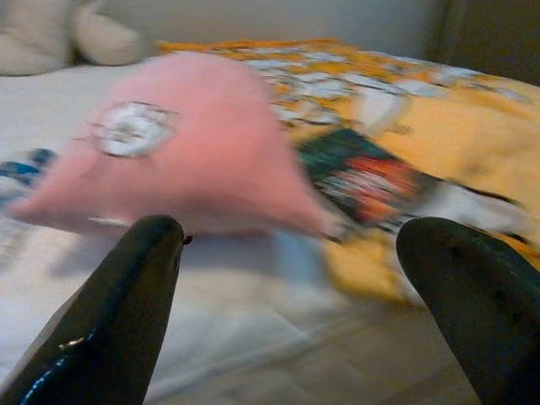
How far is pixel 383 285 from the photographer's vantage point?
0.358 metres

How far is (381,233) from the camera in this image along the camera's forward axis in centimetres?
38.1

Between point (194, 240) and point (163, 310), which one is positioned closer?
point (163, 310)

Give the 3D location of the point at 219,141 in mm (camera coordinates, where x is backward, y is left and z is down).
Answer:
(-311, 44, -53)

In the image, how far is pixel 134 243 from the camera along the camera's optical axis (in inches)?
3.10

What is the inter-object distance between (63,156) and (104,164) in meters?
0.042

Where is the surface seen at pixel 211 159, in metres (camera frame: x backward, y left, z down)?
(-0.298, 0.049, -0.035)

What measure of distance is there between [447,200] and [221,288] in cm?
29.2

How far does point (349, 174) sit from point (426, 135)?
135 millimetres

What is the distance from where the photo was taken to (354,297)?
0.364 m

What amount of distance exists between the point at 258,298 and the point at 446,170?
0.299 metres

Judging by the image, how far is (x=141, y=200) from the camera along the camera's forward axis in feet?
0.933

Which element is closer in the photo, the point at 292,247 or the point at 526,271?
the point at 526,271

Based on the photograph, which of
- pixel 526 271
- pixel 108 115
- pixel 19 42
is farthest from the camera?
pixel 19 42

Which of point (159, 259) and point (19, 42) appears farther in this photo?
point (19, 42)

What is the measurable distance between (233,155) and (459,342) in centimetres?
24.7

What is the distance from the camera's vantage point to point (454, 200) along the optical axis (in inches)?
16.60

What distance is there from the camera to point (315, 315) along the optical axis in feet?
1.150

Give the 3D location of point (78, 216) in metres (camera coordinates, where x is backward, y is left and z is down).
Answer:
(-0.286, 0.158, 0.013)

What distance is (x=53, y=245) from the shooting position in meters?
0.357

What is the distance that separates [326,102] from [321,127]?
0.595 feet

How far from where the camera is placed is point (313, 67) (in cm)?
103.4

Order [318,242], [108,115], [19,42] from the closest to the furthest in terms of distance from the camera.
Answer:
[108,115]
[318,242]
[19,42]
